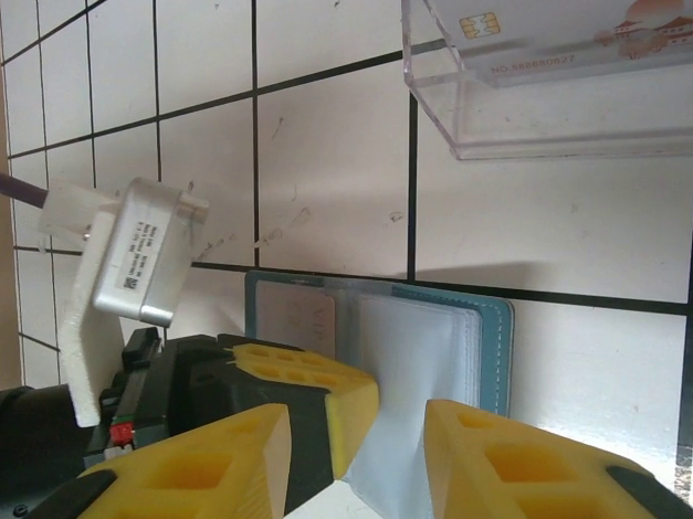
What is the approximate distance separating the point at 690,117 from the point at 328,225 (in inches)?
5.73

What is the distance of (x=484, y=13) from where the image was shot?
13.5 centimetres

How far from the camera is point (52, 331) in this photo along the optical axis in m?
0.443

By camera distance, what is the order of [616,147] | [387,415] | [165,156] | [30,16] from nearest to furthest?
[616,147]
[387,415]
[165,156]
[30,16]

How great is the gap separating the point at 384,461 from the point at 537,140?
0.145 metres

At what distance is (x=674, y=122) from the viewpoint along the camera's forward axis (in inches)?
5.28

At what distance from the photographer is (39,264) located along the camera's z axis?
453 millimetres

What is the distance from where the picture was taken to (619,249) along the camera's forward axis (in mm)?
146

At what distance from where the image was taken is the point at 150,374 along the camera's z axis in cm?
14.5

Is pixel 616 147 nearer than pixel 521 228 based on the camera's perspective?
Yes

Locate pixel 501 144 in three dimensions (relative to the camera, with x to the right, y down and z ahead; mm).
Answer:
(59, -44, 166)

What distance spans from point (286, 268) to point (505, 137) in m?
0.129

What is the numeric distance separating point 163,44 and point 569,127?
0.878 feet

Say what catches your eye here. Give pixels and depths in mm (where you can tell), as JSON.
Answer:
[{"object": "gold chip", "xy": [480, 24], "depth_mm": 140}, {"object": "clear plastic tray", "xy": [557, 134]}, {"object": "card holder", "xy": [491, 327], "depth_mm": 157}]

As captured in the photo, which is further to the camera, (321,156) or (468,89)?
(321,156)

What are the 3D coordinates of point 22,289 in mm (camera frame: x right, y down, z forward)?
(-365, 34, 487)

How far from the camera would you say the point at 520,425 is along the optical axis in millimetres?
76

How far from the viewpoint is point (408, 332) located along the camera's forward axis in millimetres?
178
